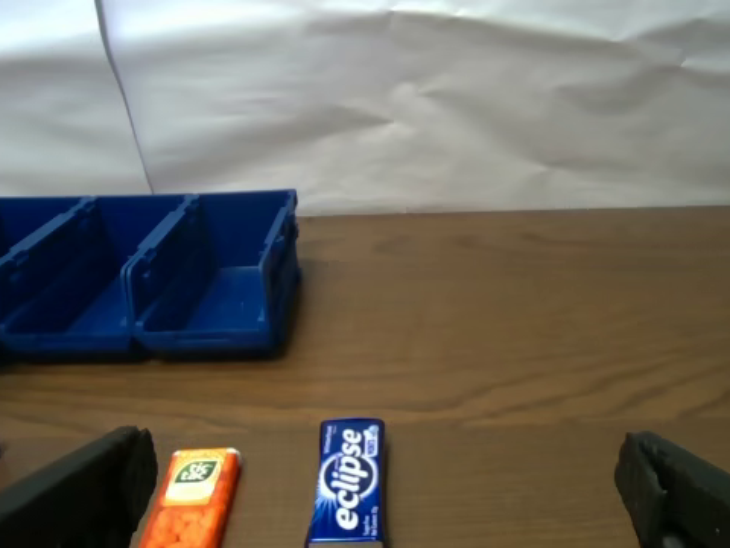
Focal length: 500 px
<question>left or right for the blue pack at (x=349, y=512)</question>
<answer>My answer: left.</answer>
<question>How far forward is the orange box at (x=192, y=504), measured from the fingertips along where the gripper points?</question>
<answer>9.6 cm in the pointing direction.</answer>
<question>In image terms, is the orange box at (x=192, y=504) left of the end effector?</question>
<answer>Yep.</answer>
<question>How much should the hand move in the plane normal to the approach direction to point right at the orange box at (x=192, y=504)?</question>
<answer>It's 10.6 cm left and 15.2 cm down in the gripper's frame.</answer>
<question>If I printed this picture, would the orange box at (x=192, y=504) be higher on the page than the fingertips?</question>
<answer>Nope.</answer>
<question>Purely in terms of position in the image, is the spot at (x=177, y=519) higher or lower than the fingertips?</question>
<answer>The spot at (x=177, y=519) is lower in the image.</answer>
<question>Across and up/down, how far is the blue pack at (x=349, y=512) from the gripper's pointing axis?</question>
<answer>To line the gripper up with the blue pack at (x=349, y=512) in its own frame, it should move 2.3 cm left and 14.4 cm down.</answer>
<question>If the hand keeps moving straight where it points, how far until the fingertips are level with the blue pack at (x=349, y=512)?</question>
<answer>8.8 cm more.</answer>
